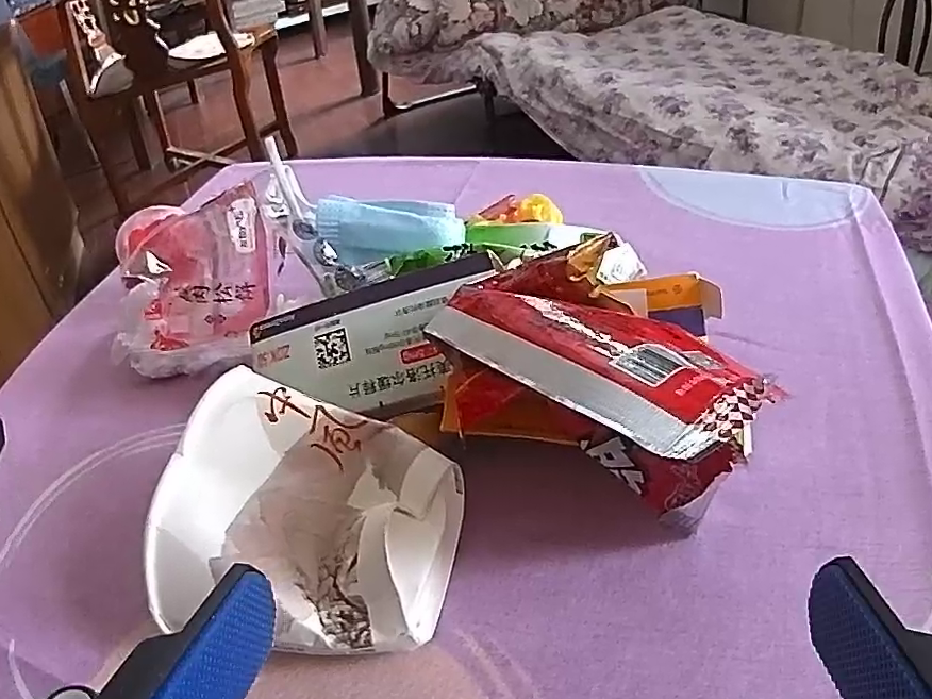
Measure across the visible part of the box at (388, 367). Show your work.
Physical size ~ 4.7 cm
Opposite edges: (364, 288), (402, 411)
Size in pixels = sqrt((402 - 364)**2 + (411 - 288)**2) = 129 px
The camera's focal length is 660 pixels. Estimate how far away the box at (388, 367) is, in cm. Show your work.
Distance = focal length * physical size / size in pixels = 660 * 4.7 / 129 = 24.0 cm
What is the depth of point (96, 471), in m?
0.237
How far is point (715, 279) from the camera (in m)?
0.312
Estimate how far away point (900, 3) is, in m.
1.180
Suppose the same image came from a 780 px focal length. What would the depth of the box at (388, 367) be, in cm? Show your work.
Distance = focal length * physical size / size in pixels = 780 * 4.7 / 129 = 28.4 cm
